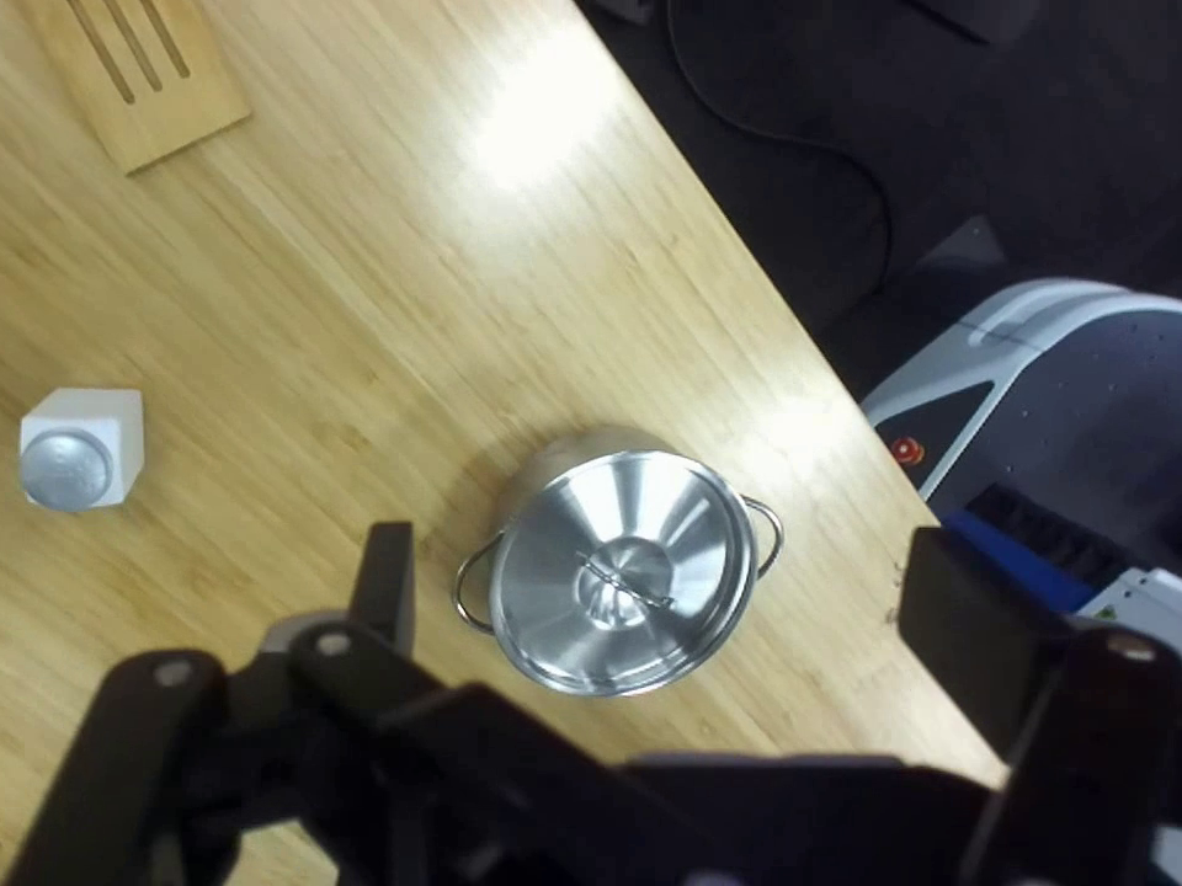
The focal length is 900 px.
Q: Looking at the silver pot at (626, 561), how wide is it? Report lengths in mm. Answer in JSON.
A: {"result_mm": 122}
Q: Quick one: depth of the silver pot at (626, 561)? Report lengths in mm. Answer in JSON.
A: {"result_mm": 389}
